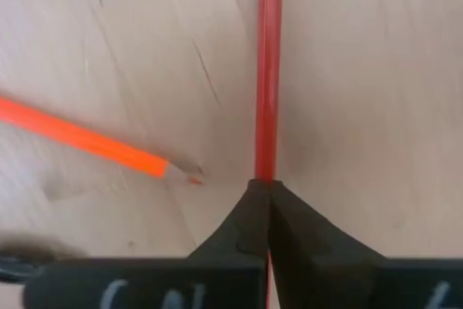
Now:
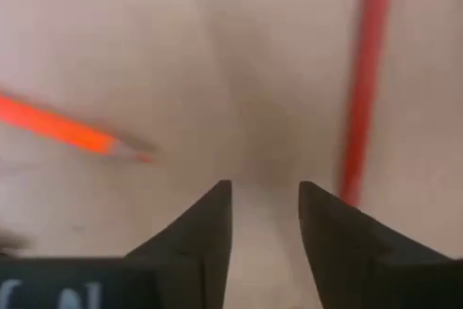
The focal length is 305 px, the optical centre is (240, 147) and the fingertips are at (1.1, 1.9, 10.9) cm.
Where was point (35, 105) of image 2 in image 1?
[100, 133]
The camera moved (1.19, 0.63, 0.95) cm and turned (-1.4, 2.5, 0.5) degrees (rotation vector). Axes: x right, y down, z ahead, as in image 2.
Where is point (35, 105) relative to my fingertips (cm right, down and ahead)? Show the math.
Match in image 1: (100, 133)
Lens distortion: small
With the camera's turn undone = (100, 133) rotated by (1.4, -2.5, -0.5) degrees = (83, 126)
Shift in x = 83 − 35 = 48 px
Pixels from centre = 83 − 240 = -157 px
Depth = (focal length × move right − pixels from centre × move ahead) / shift = (305 × 1.19 − (-157) × 0.95) / 48 = (362.95 − (-149.15)) / 48 = 512.1 / 48 = 10.7 cm
Right of the camera = (x − centre x) × depth / focal length = (35 − 240) × 10.7 / 305 = -7.2 cm
Down from the camera = (y − centre y) × depth / focal length = (105 − 147) × 10.7 / 305 = -1.5 cm
Offset = (right, down, depth) − fingertips = (-7.2, -1.5, 10.7) − (1.1, 1.9, 10.9) = (-8.3, -3.4, -0.2) cm
Would closing now pinch that exact spot? no
